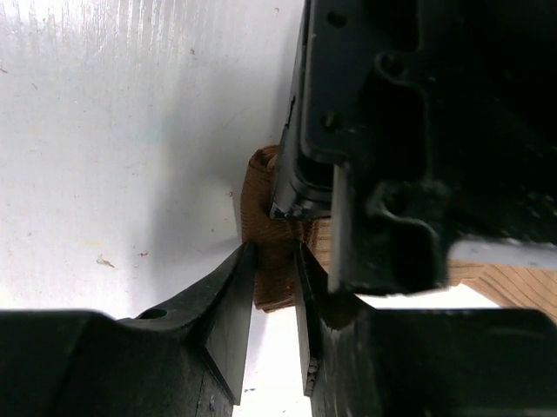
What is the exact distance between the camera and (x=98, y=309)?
14.1 cm

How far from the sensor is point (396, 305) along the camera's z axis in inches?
8.01

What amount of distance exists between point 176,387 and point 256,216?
0.086 meters

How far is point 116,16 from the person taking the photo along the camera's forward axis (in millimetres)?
108

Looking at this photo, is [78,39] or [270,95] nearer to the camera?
[78,39]

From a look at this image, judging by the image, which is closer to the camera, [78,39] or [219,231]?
[78,39]

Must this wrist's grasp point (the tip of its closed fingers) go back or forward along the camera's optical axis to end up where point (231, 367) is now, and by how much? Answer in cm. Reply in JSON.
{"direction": "back", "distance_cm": 5.0}

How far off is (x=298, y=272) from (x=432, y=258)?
0.088 metres

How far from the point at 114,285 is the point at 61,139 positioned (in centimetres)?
6.1

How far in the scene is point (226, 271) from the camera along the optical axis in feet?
0.355

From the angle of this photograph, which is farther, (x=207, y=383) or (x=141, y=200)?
(x=141, y=200)

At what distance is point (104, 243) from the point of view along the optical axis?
13.3cm

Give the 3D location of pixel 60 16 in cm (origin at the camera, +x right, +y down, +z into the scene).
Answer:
(-6.9, -5.8, 10.3)

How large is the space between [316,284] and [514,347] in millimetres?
66

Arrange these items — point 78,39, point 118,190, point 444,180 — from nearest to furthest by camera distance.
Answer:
1. point 444,180
2. point 78,39
3. point 118,190

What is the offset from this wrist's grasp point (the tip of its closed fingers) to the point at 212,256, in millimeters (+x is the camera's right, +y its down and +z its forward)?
(-27, 4, 1)

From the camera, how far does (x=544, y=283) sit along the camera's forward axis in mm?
197

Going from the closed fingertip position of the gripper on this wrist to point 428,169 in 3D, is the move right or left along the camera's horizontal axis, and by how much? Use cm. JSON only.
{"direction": "right", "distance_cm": 2.3}

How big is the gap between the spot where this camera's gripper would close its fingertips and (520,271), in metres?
0.148

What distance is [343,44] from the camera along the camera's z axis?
0.052 metres

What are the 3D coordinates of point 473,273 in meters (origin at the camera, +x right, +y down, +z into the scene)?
(0.108, 0.038, 0.196)

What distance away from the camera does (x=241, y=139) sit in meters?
0.136

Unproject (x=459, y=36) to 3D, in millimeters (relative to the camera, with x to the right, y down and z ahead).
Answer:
(24, -24, 47)

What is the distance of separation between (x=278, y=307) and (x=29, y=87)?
12.1 centimetres

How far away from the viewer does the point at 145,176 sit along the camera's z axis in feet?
0.423

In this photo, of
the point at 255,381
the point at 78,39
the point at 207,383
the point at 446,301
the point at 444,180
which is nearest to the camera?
the point at 444,180
